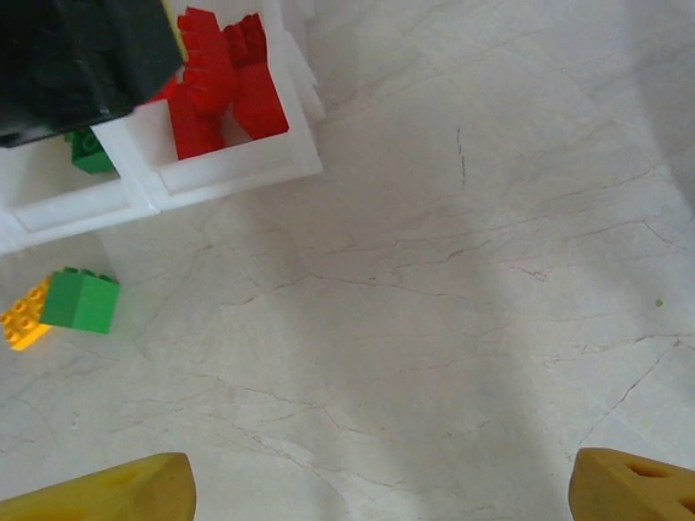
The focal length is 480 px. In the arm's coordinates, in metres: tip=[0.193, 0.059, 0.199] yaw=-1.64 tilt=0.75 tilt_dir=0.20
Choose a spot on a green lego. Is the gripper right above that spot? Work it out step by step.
Green lego: pixel (80, 303)
Spot straight below the gripper: (459, 440)
Error right in the image ≈ -0.251 m
Error up in the image ≈ 0.090 m
Image right, in the arm's axes = (cos(yaw), sin(yaw)) = (cos(-1.64), sin(-1.64)) = (-0.069, -0.998)
Image up, in the arm's axes = (-sin(yaw), cos(yaw)) = (0.998, -0.069)
Move = error right × image right + error up × image up = -0.251 × (-0.069, -0.998) + 0.090 × (0.998, -0.069) = (0.107, 0.244) m
Goal = tip + move = (0.193, 0.059) + (0.107, 0.244) = (0.300, 0.303) m
Length of the move = √(0.107² + 0.244²) = 0.266 m
Lined up (within 0.02 m)? 0.266 ≥ 0.02, so no
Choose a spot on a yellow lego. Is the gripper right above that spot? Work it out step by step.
Yellow lego: pixel (23, 330)
Spot straight below the gripper: (459, 440)
Error right in the image ≈ -0.322 m
Error up in the image ≈ 0.078 m
Image right, in the arm's axes = (cos(yaw), sin(yaw)) = (cos(-1.64), sin(-1.64)) = (-0.069, -0.998)
Image up, in the arm's axes = (-sin(yaw), cos(yaw)) = (0.998, -0.069)
Move = error right × image right + error up × image up = -0.322 × (-0.069, -0.998) + 0.078 × (0.998, -0.069) = (0.100, 0.316) m
Goal = tip + move = (0.193, 0.059) + (0.100, 0.316) = (0.293, 0.375) m
Length of the move = √(0.100² + 0.316²) = 0.331 m
Lined up (within 0.02 m)? 0.331 ≥ 0.02, so no
